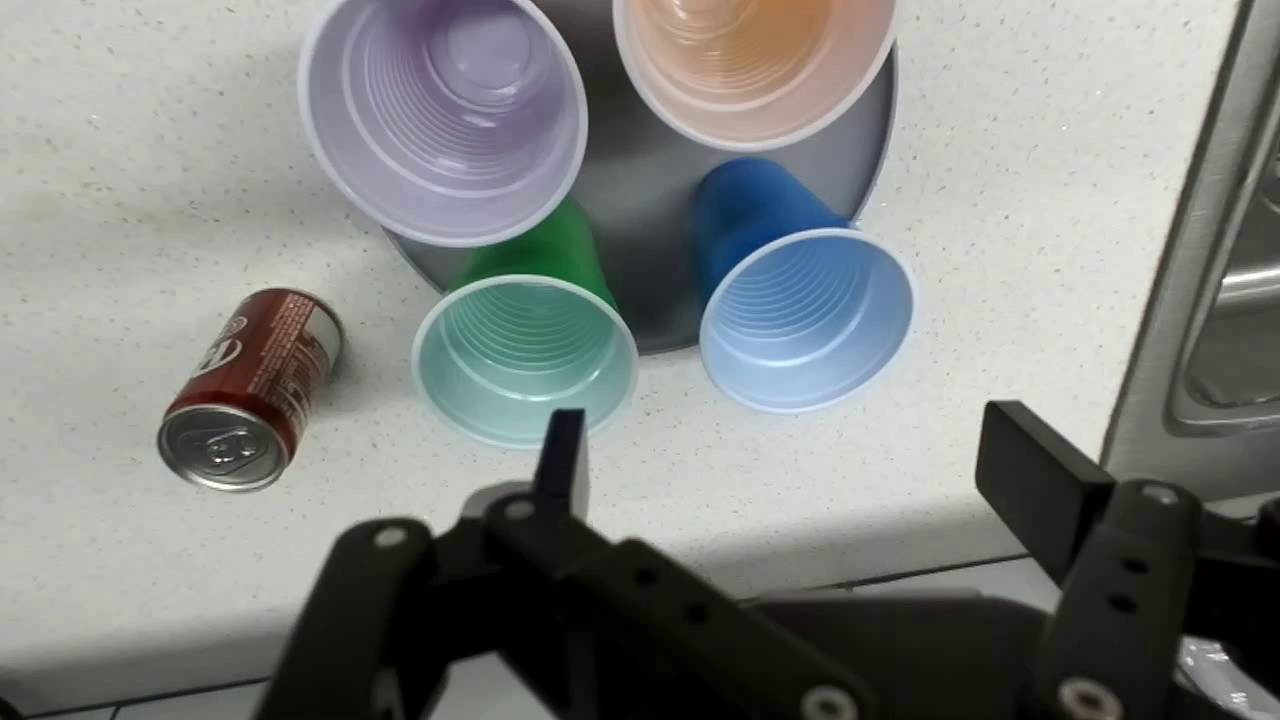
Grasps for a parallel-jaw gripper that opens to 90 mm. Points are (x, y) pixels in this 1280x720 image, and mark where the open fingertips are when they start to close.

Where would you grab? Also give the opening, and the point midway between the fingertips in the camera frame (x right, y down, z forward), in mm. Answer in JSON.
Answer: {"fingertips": [[163, 372], [325, 438]], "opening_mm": 77, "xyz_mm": [-195, 27, 356]}

